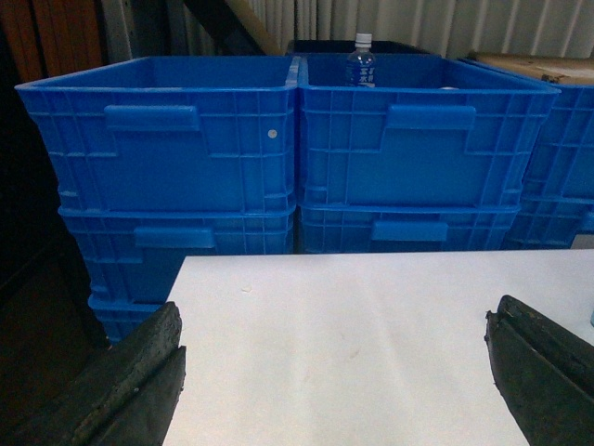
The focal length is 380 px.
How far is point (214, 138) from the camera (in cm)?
43.8
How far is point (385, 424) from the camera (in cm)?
30.1
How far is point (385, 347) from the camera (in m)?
0.373
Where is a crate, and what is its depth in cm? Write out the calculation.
Position in the image: (151, 134)
Opposite edges: (42, 134), (293, 134)
Size in pixels = 293 − 42 = 251 px
Real size ≈ 29.8 cm
Distance from the camera = focal length × real size / size in pixels = 380 × 29.8 / 251 = 45.1 cm
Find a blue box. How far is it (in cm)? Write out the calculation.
Position in the image: (329, 229)
Opposite edges: (300, 229), (508, 230)
Size in pixels = √((508 − 300)² + (230 − 229)²) = 208 px
Real size ≈ 30.0 cm
Distance from the camera = focal length × real size / size in pixels = 380 × 30.0 / 208 = 54.8 cm
